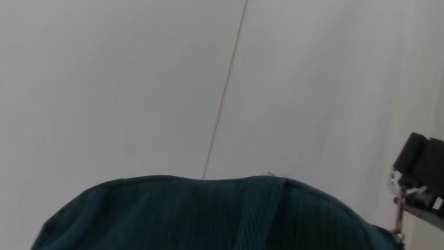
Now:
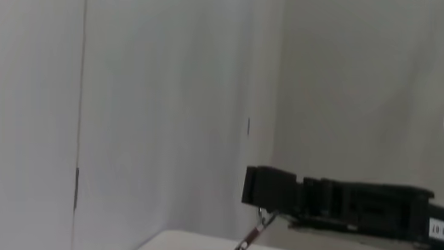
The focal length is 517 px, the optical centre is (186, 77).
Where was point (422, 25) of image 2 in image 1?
out of view
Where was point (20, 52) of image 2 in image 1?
[172, 104]
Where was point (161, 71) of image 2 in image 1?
[282, 156]
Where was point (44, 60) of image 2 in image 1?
[187, 115]
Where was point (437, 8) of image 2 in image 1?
out of view
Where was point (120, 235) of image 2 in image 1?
out of view
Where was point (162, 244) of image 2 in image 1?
out of view
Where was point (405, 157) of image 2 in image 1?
out of view
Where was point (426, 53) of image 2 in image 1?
out of view
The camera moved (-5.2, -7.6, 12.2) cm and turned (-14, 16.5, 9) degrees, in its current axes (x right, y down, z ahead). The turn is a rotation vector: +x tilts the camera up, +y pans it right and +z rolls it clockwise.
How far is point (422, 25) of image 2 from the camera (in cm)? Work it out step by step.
Same point in image 1: out of view, so can't triangulate
Estimated depth ≈ 141.5 cm
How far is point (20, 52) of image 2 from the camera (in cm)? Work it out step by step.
Same point in image 1: (172, 104)
Lens distortion: small
Without the rotation = (172, 104) rotated by (14, -16.5, -9) degrees = (10, -11)
Shift in y = -11 - 52 = -63 px
Pixels from centre = -11 - 77 = -88 px
Depth = (focal length × move down - pixels from centre × move ahead) / shift = (517 × (-7.6) - (-88) × 12.2) / (-63) = (-3929.2 - (-1073.6)) / (-63) = -2855.6 / (-63) = 45.3 cm
